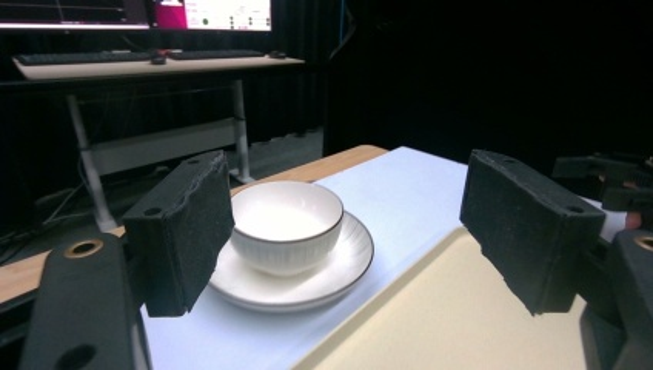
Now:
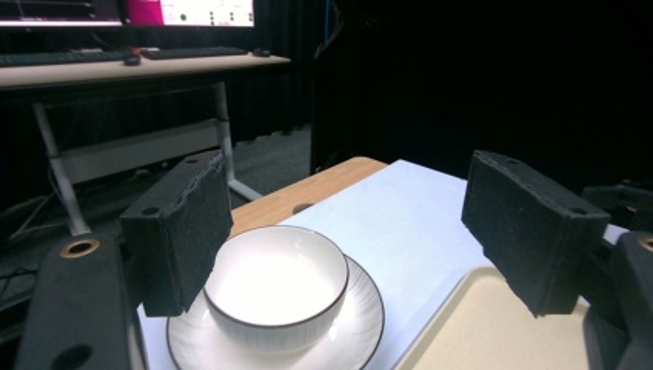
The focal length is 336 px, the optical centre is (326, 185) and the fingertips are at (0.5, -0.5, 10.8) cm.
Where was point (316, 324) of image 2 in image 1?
[314, 246]
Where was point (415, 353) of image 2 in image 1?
[397, 284]
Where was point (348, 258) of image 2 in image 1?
[347, 212]
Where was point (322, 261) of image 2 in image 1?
[323, 208]
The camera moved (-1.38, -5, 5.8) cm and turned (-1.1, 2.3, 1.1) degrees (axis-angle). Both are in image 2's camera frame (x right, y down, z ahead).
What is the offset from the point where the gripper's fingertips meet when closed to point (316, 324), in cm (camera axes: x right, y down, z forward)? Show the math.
Same point in image 1: (314, 246)
Lens distortion: small
Corrected for the turn = (314, 246) rotated by (1.1, -2.3, -1.1) degrees = (302, 240)
Parallax in y = 240 - 324 = -84 px
Pixels from centre = 240 - 185 = 55 px
Depth = (focal length · move down - pixels from centre · move ahead) / parallax = (336 · (-5) - 55 · 5.8) / (-84) = (-1680 - 319) / (-84) = -1999 / (-84) = 23.8 cm
Right of the camera = (x - centre x) · depth / focal length = (316 - 326) · 23.8 / 336 = -0.7 cm
Down from the camera = (y - centre y) · depth / focal length = (324 - 185) · 23.8 / 336 = 9.8 cm
Offset = (right, down, depth) - fingertips = (-0.7, 9.8, 23.8) - (0.5, -0.5, 10.8) = (-1.2, 10.3, 13.0) cm
If I closed now, would that point be between the fingertips? no
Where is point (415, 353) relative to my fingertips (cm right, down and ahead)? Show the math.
Same point in image 1: (397, 284)
Lens distortion: small
Corrected for the turn = (397, 284) rotated by (1.1, -2.3, -1.1) degrees = (384, 275)
Parallax in y = 275 - 353 = -78 px
Pixels from centre = 275 - 185 = 90 px
Depth = (focal length · move down - pixels from centre · move ahead) / parallax = (336 · (-5) - 90 · 5.8) / (-78) = (-1680 - 522) / (-78) = -2202 / (-78) = 28.2 cm
Right of the camera ≈ 7.5 cm
Down from the camera ≈ 14.3 cm
Offset = (right, down, depth) - fingertips = (7.5, 14.3, 28.2) - (0.5, -0.5, 10.8) = (7.0, 14.8, 17.4) cm
If I closed now, would that point be between the fingertips? no
